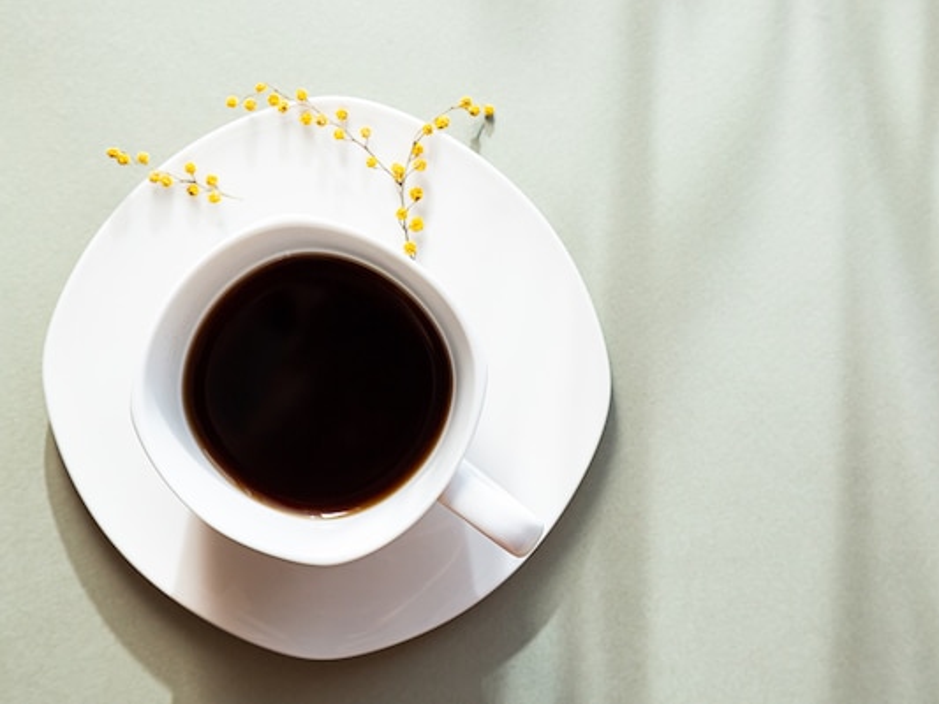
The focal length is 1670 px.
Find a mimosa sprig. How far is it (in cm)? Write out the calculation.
Position in the image: (363, 139)
Endpoints: (229, 97), (423, 171)
Size in pixels = √((423 - 229)² + (171 - 97)²) = 208 px
Physical size ≈ 5.5 cm
Distance from the camera = focal length · physical size / size in pixels = 1670 · 5.5 / 208 = 44.2 cm
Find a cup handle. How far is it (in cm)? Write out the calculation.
Position in the image: (492, 511)
Endpoints: (451, 479), (534, 544)
Size in pixels = √((534 - 451)² + (544 - 479)²) = 105 px
Physical size ≈ 2.6 cm
Distance from the camera = focal length · physical size / size in pixels = 1670 · 2.6 / 105 = 41.4 cm
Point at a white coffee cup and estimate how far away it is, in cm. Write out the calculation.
Position in the image: (296, 525)
Endpoints: (159, 317), (532, 546)
Size in pixels = √((532 - 159)² + (546 - 317)²) = 438 px
Physical size ≈ 10.9 cm
Distance from the camera = focal length · physical size / size in pixels = 1670 · 10.9 / 438 = 41.6 cm
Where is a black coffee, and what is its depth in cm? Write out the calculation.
Position in the image: (317, 384)
Endpoints: (187, 359), (448, 409)
Size in pixels = √((448 - 187)² + (409 - 359)²) = 266 px
Physical size ≈ 7.0 cm
Distance from the camera = focal length · physical size / size in pixels = 1670 · 7.0 / 266 = 43.9 cm
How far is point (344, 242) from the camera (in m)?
0.41
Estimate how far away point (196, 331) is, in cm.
42.5
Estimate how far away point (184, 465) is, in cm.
41.3
